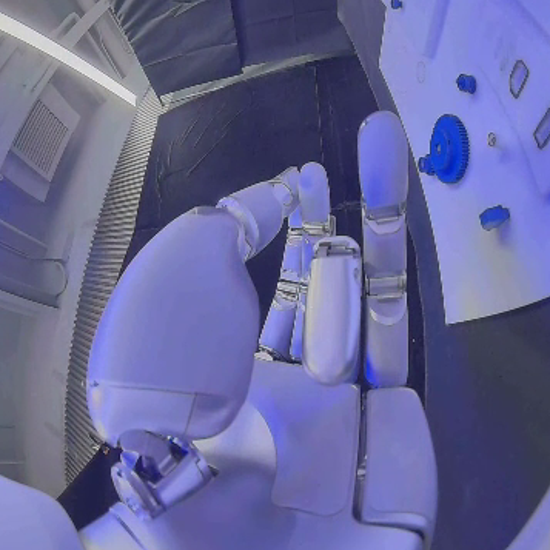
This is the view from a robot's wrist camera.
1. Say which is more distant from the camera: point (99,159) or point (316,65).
Point (99,159)
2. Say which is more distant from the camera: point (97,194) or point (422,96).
Point (97,194)
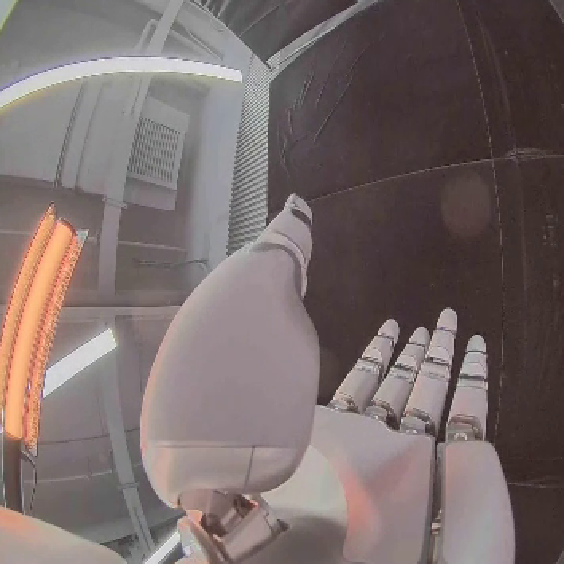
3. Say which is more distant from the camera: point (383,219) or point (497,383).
Point (383,219)
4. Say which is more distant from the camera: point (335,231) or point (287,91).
Point (287,91)
